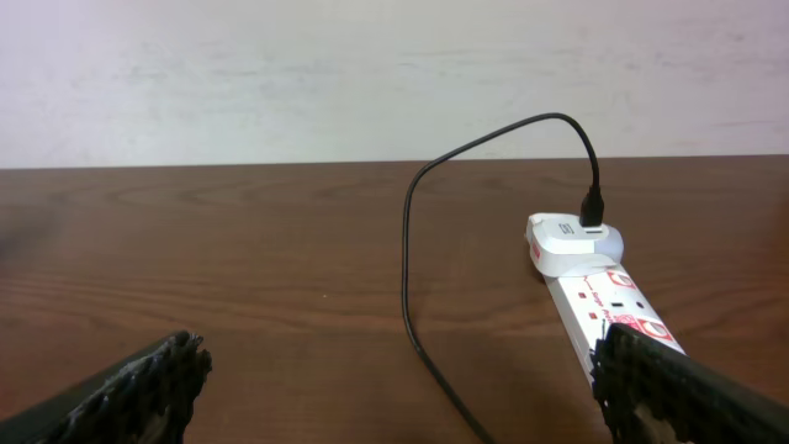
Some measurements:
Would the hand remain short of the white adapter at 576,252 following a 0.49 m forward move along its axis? No
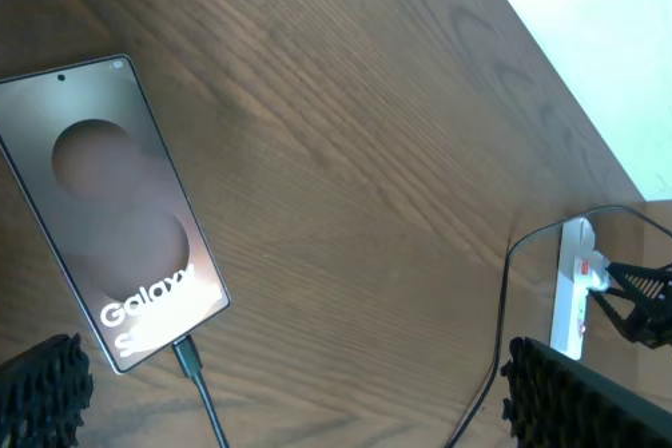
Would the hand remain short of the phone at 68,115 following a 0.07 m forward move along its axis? Yes
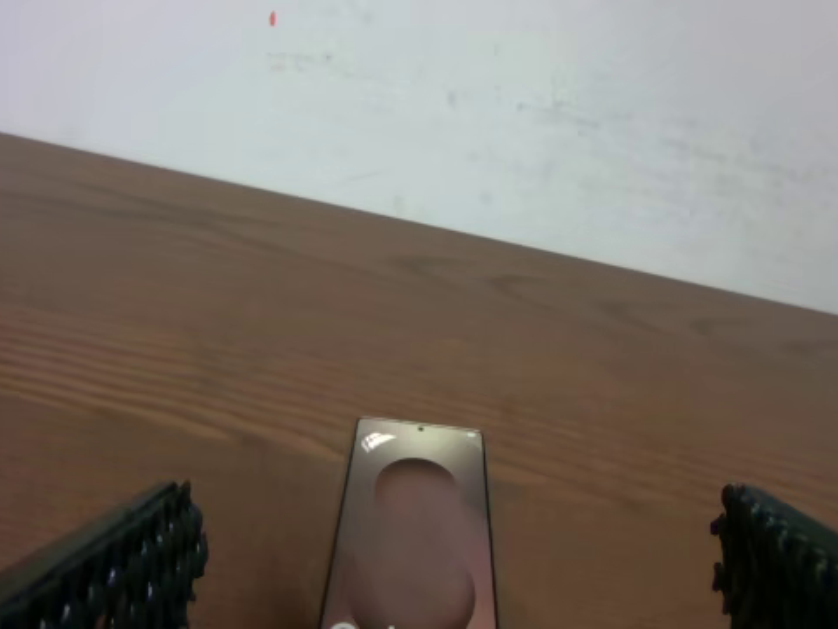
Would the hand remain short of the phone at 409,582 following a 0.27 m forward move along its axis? No
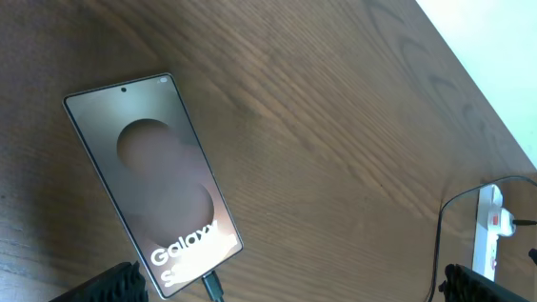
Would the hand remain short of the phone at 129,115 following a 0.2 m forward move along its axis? No
